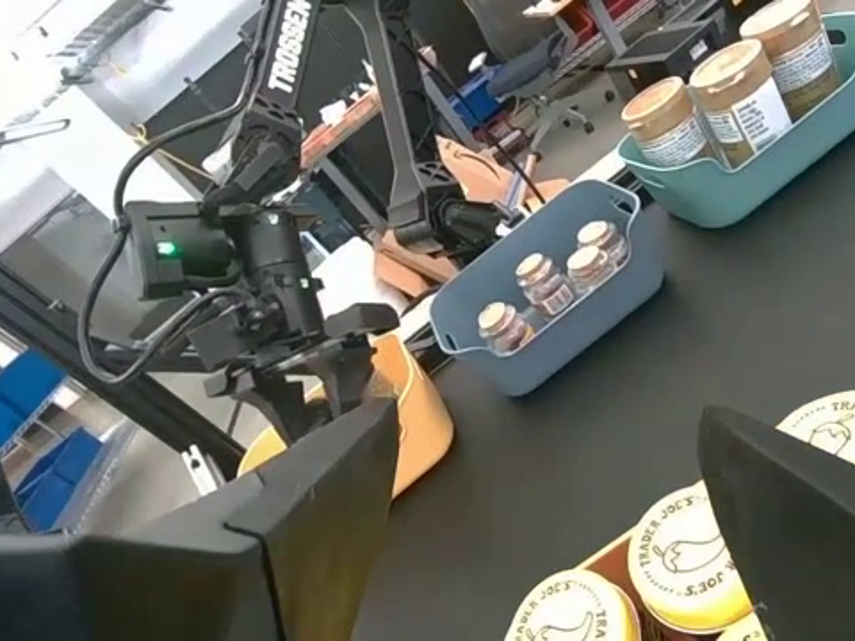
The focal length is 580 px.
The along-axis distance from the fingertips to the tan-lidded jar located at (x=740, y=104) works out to 39 centimeters.
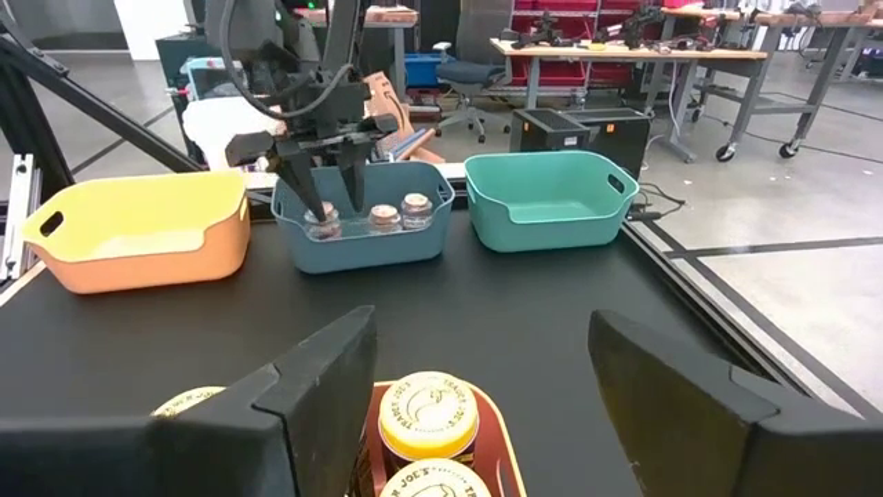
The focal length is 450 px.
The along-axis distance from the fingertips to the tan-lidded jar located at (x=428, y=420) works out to 8 centimeters.
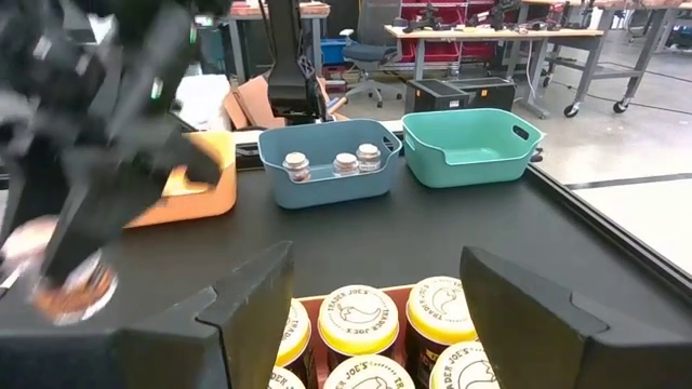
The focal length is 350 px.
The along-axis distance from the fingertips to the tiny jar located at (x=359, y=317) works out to 8 centimeters.
